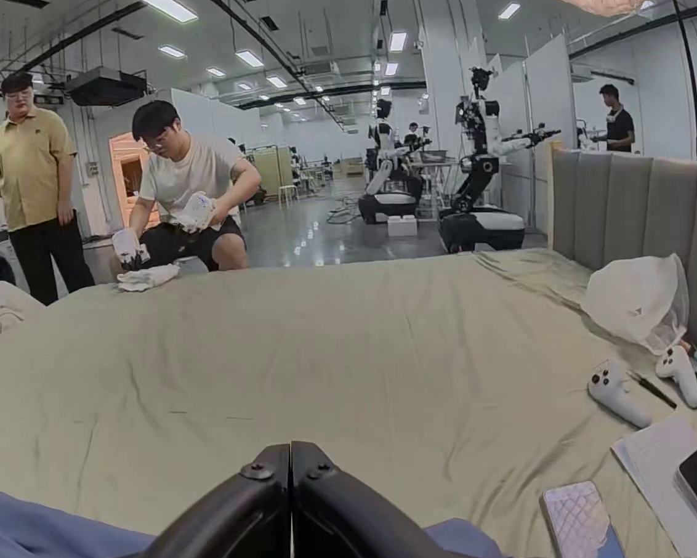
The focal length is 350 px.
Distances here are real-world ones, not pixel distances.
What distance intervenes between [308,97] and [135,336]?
713.1 centimetres

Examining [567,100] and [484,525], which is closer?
[484,525]

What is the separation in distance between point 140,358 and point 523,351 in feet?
2.51

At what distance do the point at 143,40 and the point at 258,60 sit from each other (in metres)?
2.52

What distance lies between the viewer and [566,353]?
55.9 cm

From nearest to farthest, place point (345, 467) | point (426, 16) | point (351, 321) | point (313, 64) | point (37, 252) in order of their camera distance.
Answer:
1. point (345, 467)
2. point (351, 321)
3. point (37, 252)
4. point (426, 16)
5. point (313, 64)

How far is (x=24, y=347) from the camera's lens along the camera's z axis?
706 mm

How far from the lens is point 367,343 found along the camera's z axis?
66.8 cm

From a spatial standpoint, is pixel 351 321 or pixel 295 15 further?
pixel 295 15

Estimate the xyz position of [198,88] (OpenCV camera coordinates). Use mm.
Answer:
(-3182, -4306, 6587)

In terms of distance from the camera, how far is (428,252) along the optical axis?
3.00 metres

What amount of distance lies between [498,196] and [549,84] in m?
1.90

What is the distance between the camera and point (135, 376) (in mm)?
576

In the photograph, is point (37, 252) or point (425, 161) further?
point (425, 161)

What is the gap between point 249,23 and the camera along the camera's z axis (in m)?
5.53

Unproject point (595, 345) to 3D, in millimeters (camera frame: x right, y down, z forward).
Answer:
(477, 118, 564)

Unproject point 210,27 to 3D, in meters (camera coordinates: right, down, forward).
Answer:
(-2.516, -5.077, 5.444)

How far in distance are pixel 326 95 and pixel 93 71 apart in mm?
4680

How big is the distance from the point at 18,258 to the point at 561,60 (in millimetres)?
3982

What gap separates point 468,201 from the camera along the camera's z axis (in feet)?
9.02

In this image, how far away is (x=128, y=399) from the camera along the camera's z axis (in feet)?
1.67

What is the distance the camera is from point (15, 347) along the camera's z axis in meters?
0.70

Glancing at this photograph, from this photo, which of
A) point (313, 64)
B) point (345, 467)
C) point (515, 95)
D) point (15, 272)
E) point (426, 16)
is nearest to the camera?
point (345, 467)
